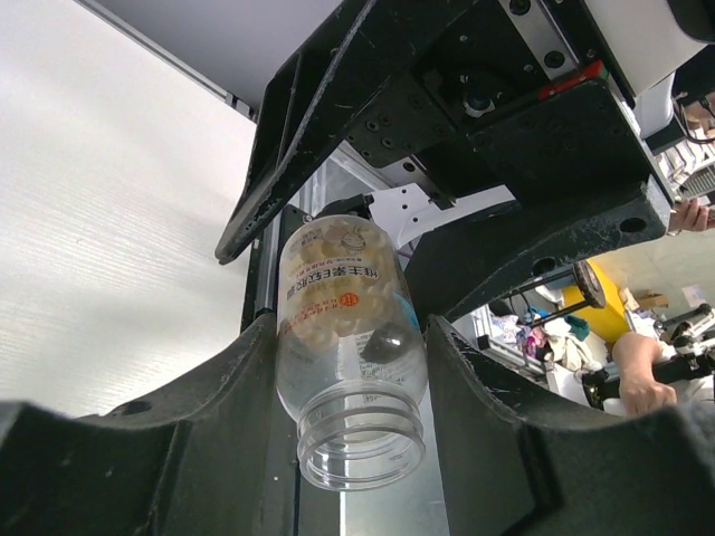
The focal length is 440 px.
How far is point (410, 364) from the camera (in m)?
0.13
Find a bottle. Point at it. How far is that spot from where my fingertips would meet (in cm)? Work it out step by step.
Where the fingertips would meet: pixel (356, 323), depth ≈ 14.9 cm
Bottle: pixel (351, 373), depth ≈ 12.3 cm
Forward = object depth - fingertip depth = 12.3 - 14.9 = -2.6 cm
Right of the fingertips ≈ -0.1 cm
Down from the fingertips ≈ 1.1 cm
Distance = √(forward² + right² + down²) = √((-2.6)² + (-0.1)² + 1.1²) = 2.8 cm
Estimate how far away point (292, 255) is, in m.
0.16
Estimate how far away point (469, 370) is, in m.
0.10
